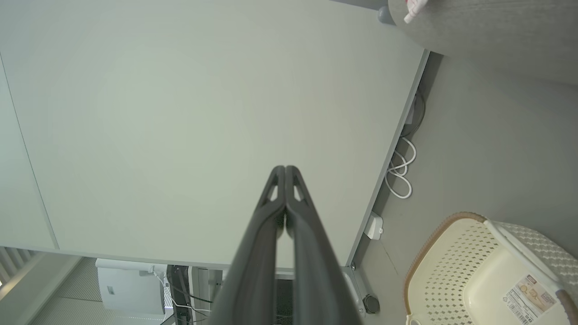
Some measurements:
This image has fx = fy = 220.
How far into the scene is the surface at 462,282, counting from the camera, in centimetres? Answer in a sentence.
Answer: In this image, the depth of the surface at 462,282 is roughly 47.1 cm.
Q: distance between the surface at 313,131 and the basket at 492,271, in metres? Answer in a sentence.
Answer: The real-world distance between the surface at 313,131 and the basket at 492,271 is approximately 0.533 m.
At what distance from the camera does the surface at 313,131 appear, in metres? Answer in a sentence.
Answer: The surface at 313,131 sits 0.685 m from the camera.
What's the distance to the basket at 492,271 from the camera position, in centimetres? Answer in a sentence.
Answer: The camera is separated from the basket at 492,271 by 43.1 cm.
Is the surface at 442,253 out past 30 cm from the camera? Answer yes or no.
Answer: yes
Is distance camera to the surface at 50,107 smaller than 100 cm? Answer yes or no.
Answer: yes
